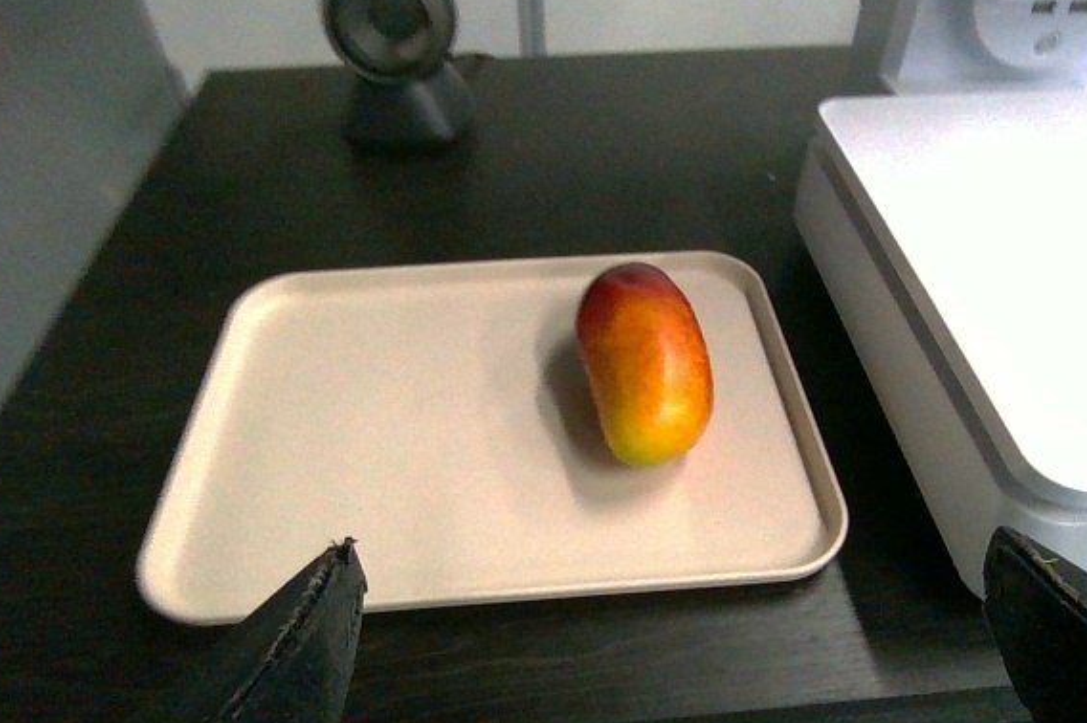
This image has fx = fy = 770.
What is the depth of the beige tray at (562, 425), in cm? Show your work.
Physical size ~ 30.1 cm
Edges: (178, 454), (806, 407)
Apparent size = sqrt((806 - 178)**2 + (454 - 407)**2) = 630 px
Depth = focal length * physical size / apparent size = 770 * 30.1 / 630 = 36.8 cm
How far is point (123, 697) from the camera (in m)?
0.294
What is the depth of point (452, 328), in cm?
43.5
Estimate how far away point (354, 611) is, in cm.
10.1
